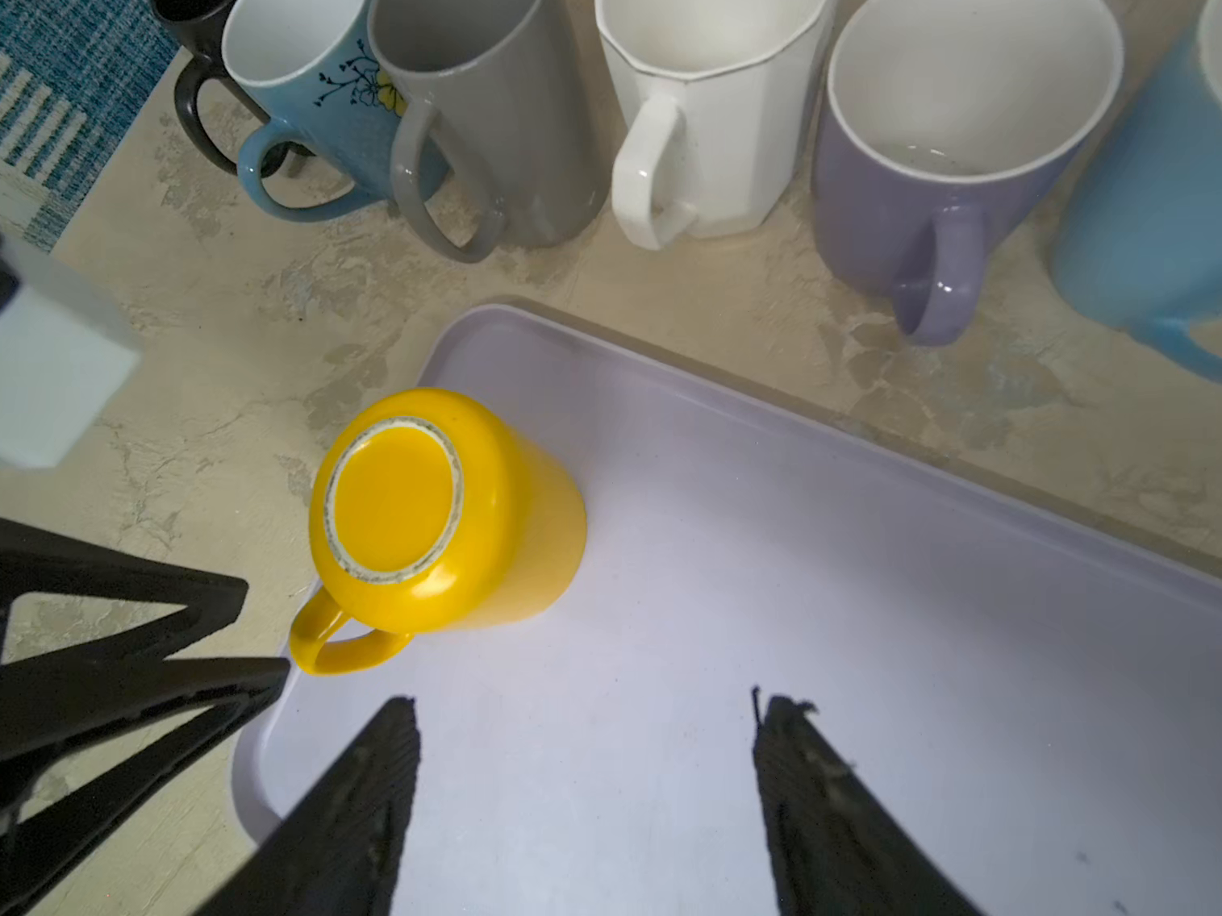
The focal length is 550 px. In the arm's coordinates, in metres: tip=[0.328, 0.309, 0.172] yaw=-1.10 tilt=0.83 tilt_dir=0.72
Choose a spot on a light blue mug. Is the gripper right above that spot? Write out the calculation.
Light blue mug: at (1217, 212)
Where the gripper would land: (673, 671)
Offset right in the picture ≈ 0.172 m
Offset up in the picture ≈ 0.122 m
Picture right, in the arm's axes = (cos(yaw), sin(yaw)) = (cos(-1.10), sin(-1.10)) = (0.454, -0.891)
Picture up, in the arm's axes = (-sin(yaw), cos(yaw)) = (0.891, 0.454)
Move = offset right × picture right + offset up × picture up = 0.172 × (0.454, -0.891) + 0.122 × (0.891, 0.454) = (0.187, -0.098) m
Goal = tip + move = (0.328, 0.309) + (0.187, -0.098) = (0.515, 0.211) m
Distance to move = √(0.187² + (-0.098)²) = 0.211 m
Lined up (within 0.02 m)? 0.211 ≥ 0.02, so no
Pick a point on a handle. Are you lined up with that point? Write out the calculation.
Handle: at (346, 655)
Where the gripper would land: (673, 671)
Offset right in the picture ≈ -0.118 m
Offset up in the picture ≈ 0.007 m
Picture right, in the arm's axes = (cos(yaw), sin(yaw)) = (cos(-1.10), sin(-1.10)) = (0.454, -0.891)
Picture up, in the arm's axes = (-sin(yaw), cos(yaw)) = (0.891, 0.454)
Move = offset right × picture right + offset up × picture up = -0.118 × (0.454, -0.891) + 0.007 × (0.891, 0.454) = (-0.047, 0.108) m
Goal = tip + move = (0.328, 0.309) + (-0.047, 0.108) = (0.281, 0.417) m
Distance to move = √((-0.047)² + 0.108²) = 0.118 m
Lined up (within 0.02 m)? 0.118 ≥ 0.02, so no
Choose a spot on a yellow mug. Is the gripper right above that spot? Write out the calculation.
Yellow mug: at (448, 514)
Where the gripper would land: (673, 671)
Offset right in the picture ≈ -0.057 m
Offset up in the picture ≈ 0.048 m
Picture right, in the arm's axes = (cos(yaw), sin(yaw)) = (cos(-1.10), sin(-1.10)) = (0.454, -0.891)
Picture up, in the arm's axes = (-sin(yaw), cos(yaw)) = (0.891, 0.454)
Move = offset right × picture right + offset up × picture up = -0.057 × (0.454, -0.891) + 0.048 × (0.891, 0.454) = (0.017, 0.073) m
Goal = tip + move = (0.328, 0.309) + (0.017, 0.073) = (0.345, 0.382) m
Distance to move = √(0.017² + 0.073²) = 0.075 m
Lined up (within 0.02 m)? 0.075 ≥ 0.02, so no
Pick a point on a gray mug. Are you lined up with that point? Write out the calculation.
Gray mug: at (469, 20)
Where the gripper would land: (673, 671)
Offset right in the picture ≈ -0.070 m
Offset up in the picture ≈ 0.267 m
Picture right, in the arm's axes = (cos(yaw), sin(yaw)) = (cos(-1.10), sin(-1.10)) = (0.454, -0.891)
Picture up, in the arm's axes = (-sin(yaw), cos(yaw)) = (0.891, 0.454)
Move = offset right × picture right + offset up × picture up = -0.070 × (0.454, -0.891) + 0.267 × (0.891, 0.454) = (0.206, 0.184) m
Goal = tip + move = (0.328, 0.309) + (0.206, 0.184) = (0.534, 0.493) m
Distance to move = √(0.206² + 0.184²) = 0.276 m
Lined up (within 0.02 m)? 0.276 ≥ 0.02, so no
